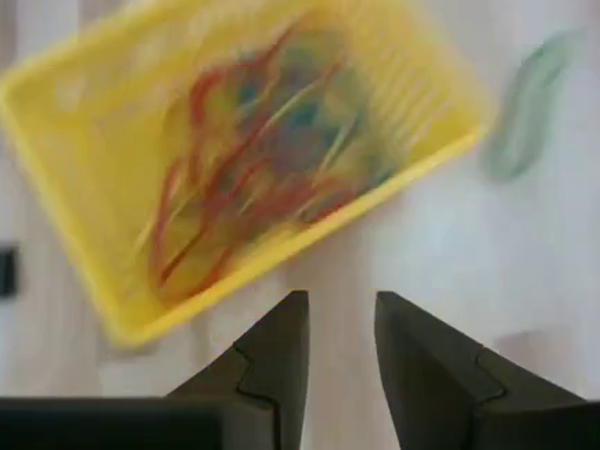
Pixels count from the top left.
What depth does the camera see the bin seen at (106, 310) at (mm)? 149 mm
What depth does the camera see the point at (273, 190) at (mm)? 206 mm
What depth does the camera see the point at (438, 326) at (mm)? 84 mm
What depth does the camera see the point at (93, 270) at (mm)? 152 mm
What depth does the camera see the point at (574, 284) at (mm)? 210 mm
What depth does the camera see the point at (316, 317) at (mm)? 206 mm
